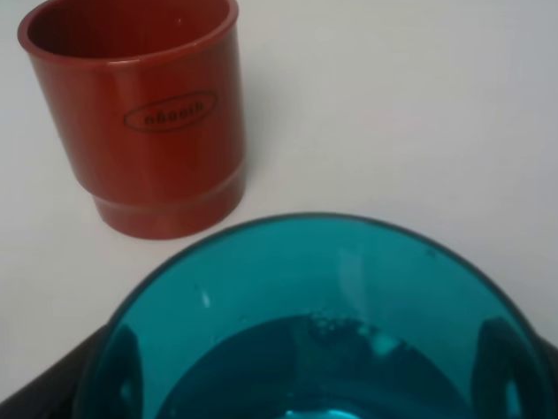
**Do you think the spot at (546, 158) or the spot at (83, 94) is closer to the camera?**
The spot at (83, 94).

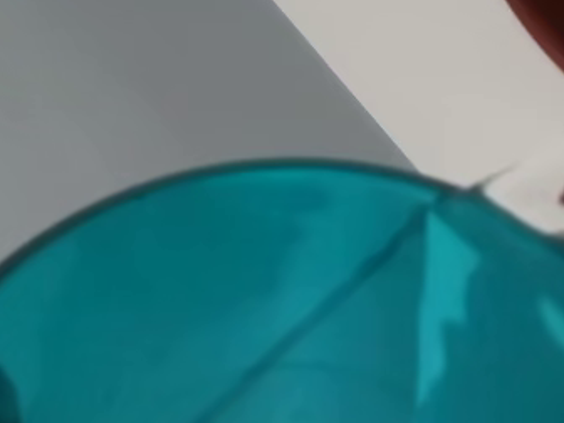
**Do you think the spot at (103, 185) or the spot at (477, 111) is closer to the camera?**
The spot at (477, 111).

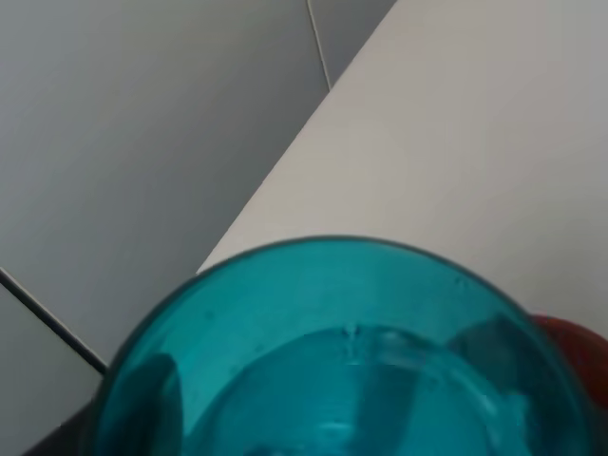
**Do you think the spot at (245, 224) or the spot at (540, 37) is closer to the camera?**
The spot at (245, 224).

